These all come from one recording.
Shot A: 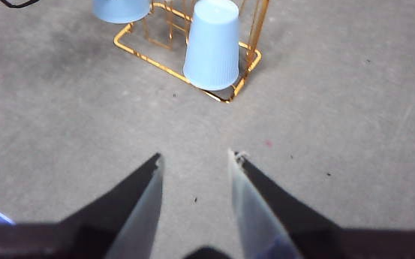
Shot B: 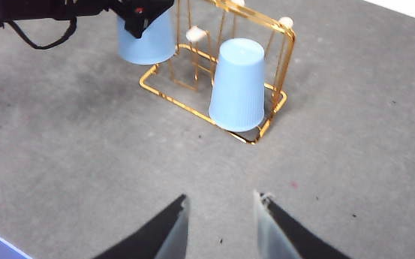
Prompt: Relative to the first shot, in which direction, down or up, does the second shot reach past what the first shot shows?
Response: up

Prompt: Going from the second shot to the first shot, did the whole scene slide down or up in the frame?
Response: up

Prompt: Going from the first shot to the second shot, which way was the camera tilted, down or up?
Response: up

